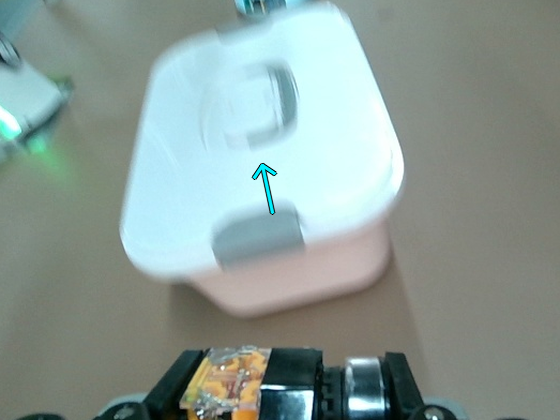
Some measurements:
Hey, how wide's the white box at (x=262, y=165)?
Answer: Approx. 22.9 cm.
